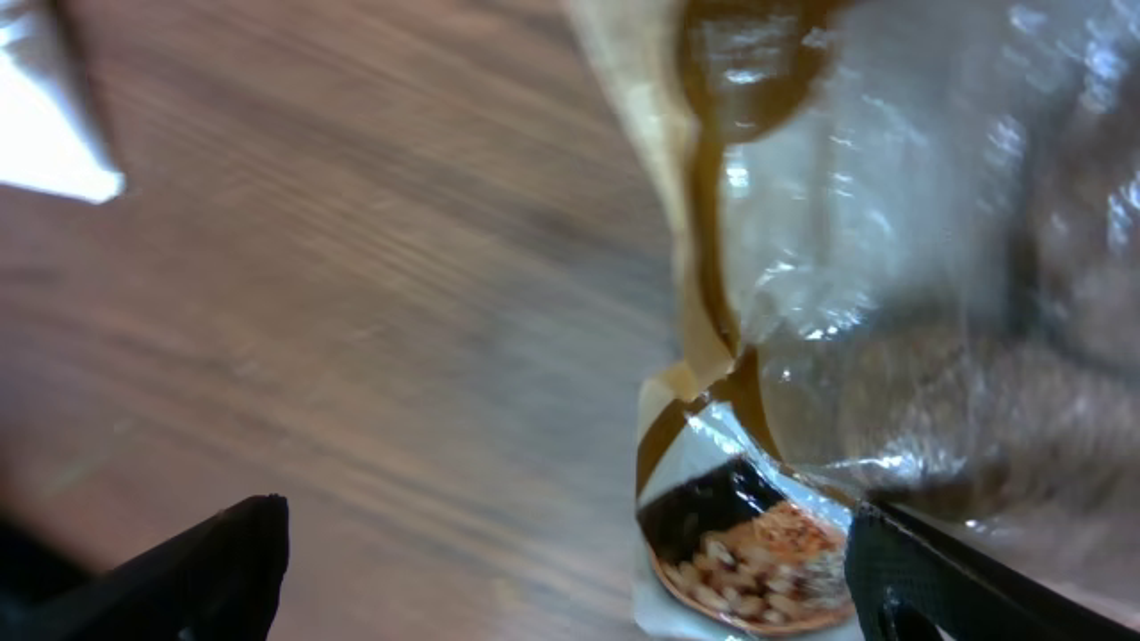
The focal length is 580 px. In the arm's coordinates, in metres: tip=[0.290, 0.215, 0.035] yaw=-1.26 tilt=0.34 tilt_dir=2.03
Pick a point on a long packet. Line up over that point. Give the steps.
Long packet: at (57, 161)
Going straight down, the gripper lands at: (631, 384)
Gap right in the picture ≈ -0.162 m
Gap up in the picture ≈ 0.041 m
Picture right, in the arm's axes = (cos(yaw), sin(yaw)) = (cos(-1.26), sin(-1.26)) = (0.306, -0.952)
Picture up, in the arm's axes = (-sin(yaw), cos(yaw)) = (0.952, 0.306)
Move = gap right × picture right + gap up × picture up = -0.162 × (0.306, -0.952) + 0.041 × (0.952, 0.306) = (-0.011, 0.167) m
Goal = tip + move = (0.290, 0.215) + (-0.011, 0.167) = (0.279, 0.382) m
Length of the move = √((-0.011)² + 0.167²) = 0.167 m
Already lined up (within 0.02 m)? 0.167 ≥ 0.02, so no
